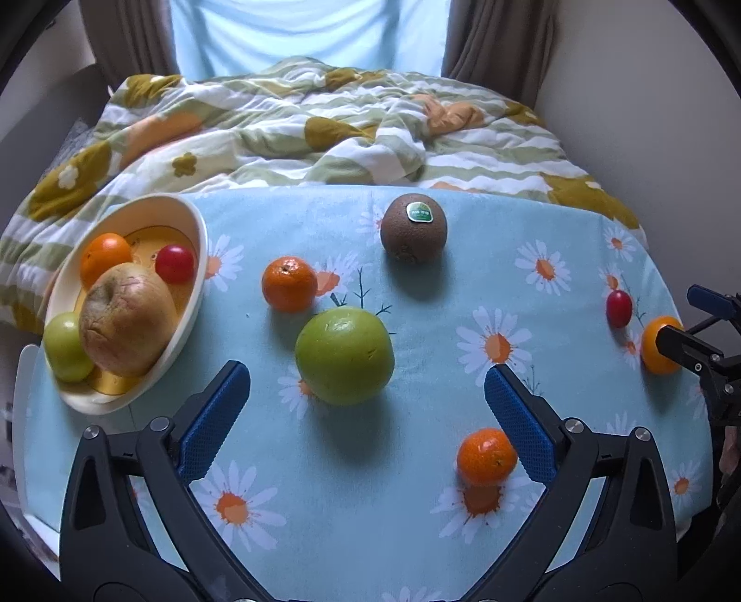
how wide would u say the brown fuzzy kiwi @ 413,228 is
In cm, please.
5.0cm
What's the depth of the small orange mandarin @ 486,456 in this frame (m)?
0.122m
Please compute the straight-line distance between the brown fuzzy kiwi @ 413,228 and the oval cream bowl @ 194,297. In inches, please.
6.0in
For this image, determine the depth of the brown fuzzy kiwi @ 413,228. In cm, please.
19.2cm
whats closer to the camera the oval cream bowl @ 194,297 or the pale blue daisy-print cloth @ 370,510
the pale blue daisy-print cloth
